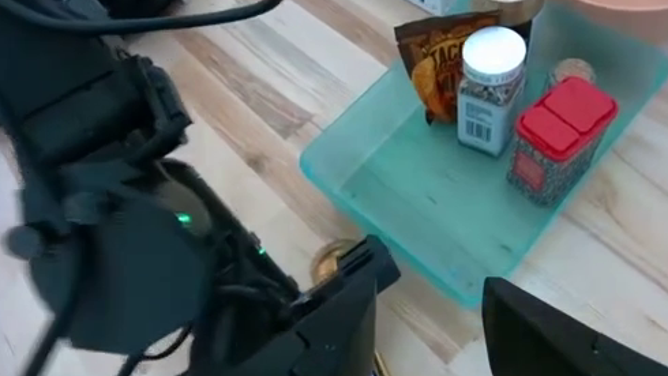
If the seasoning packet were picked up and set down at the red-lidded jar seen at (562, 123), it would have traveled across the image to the right.
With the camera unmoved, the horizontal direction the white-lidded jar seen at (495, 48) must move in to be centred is left.
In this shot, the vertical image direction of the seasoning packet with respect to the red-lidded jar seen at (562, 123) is up.
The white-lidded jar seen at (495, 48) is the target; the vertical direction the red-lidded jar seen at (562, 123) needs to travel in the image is up.
